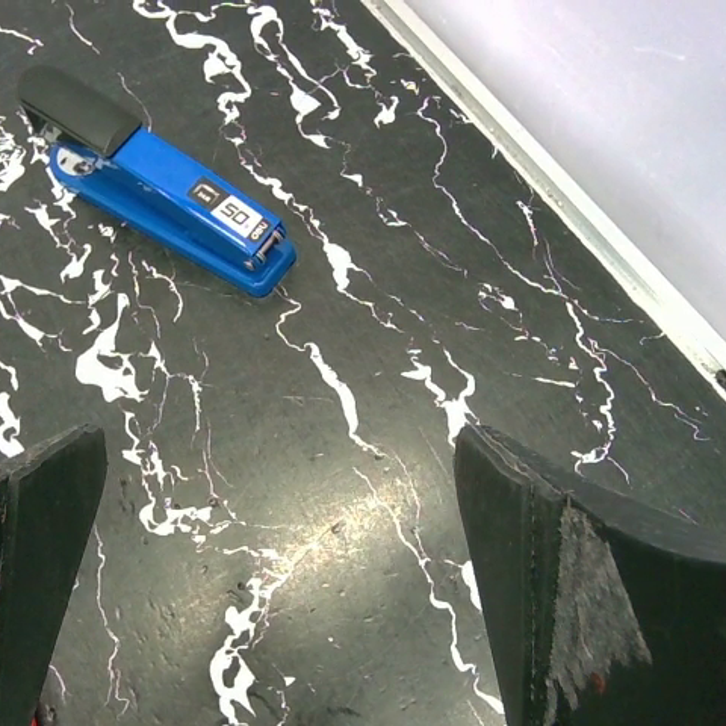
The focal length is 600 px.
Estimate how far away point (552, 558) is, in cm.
9.6
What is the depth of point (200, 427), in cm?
27.2
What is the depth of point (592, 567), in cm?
8.4
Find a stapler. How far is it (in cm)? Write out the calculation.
Position in the image: (106, 158)
Endpoints: (20, 100), (286, 270)
Size in pixels = √((286 - 20)² + (270 - 100)²) = 316 px
Actual size ≈ 14.8 cm
Depth = focal length × actual size / size in pixels = 600 × 14.8 / 316 = 28.1 cm
